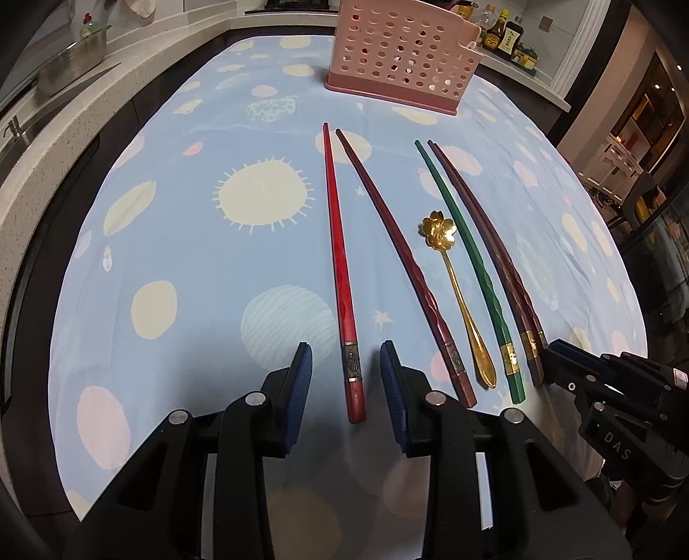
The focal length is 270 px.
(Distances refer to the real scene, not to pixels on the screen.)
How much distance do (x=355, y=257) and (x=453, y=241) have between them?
7.1 cm

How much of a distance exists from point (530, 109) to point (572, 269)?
100.1 centimetres

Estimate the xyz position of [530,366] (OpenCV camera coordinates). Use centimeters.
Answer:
(12.4, 5.8, 13.8)

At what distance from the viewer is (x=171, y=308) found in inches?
4.77

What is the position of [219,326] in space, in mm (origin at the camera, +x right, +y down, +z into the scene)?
(-64, 24, 123)

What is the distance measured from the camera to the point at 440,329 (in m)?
0.14

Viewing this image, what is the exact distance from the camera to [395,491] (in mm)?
97

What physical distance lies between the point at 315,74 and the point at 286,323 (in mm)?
338

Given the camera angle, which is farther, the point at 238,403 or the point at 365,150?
the point at 365,150

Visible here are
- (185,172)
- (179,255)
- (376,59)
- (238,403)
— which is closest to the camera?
(238,403)

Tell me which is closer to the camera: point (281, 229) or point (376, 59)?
point (281, 229)

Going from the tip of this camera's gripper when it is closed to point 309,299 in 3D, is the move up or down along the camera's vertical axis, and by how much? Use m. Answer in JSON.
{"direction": "up", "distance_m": 0.024}

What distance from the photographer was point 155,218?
0.14 m

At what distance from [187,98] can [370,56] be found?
22.2 centimetres

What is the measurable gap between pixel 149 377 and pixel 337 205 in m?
0.15

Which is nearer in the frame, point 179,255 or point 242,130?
point 179,255

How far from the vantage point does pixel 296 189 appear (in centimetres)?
17.2

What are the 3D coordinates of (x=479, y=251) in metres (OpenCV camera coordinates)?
(0.098, -0.020, 0.175)

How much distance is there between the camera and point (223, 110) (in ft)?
0.68

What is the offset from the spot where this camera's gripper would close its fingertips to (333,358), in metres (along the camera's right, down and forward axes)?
(-0.006, 0.003, -0.005)

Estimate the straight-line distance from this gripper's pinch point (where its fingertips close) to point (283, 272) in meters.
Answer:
0.05

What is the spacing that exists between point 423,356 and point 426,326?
0.057ft

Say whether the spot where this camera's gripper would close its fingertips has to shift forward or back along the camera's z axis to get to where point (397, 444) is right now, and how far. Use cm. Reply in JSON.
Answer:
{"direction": "back", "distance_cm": 2.1}

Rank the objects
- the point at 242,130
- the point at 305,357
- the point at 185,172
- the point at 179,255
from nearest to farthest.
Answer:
the point at 305,357
the point at 179,255
the point at 185,172
the point at 242,130

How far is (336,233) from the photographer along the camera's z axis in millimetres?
159

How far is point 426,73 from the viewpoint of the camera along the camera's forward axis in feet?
0.78

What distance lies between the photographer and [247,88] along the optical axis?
9.38 inches
